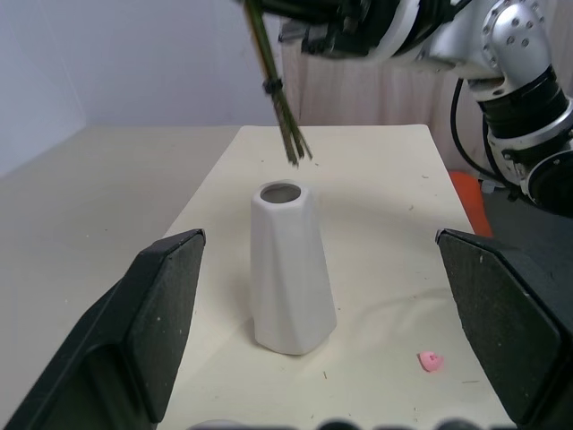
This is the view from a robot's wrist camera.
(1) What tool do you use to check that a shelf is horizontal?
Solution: A spirit level
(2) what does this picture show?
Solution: A wrist-camera view of a white vase on a light table, with a robot arm and a bunch of stems above it.
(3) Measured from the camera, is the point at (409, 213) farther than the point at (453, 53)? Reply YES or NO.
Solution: YES.
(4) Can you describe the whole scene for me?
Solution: A white faceted vase stands on a pale tabletop, with a bundle of green stems held above it by another robot arm at the top right. Dark gripper fingers frame the left and right sides of the view. A small pink object lies on the table near the right finger, and something orange-red is visible past the table's edge.
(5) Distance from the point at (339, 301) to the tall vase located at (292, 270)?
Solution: 101 millimetres.
